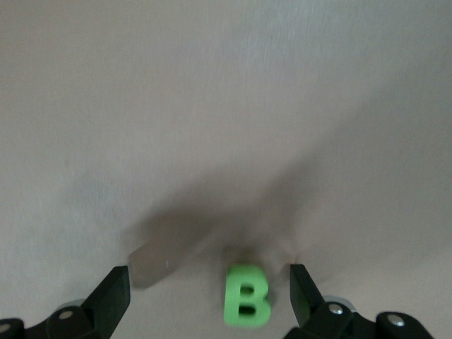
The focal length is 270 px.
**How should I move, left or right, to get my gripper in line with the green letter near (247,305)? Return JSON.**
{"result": "right"}

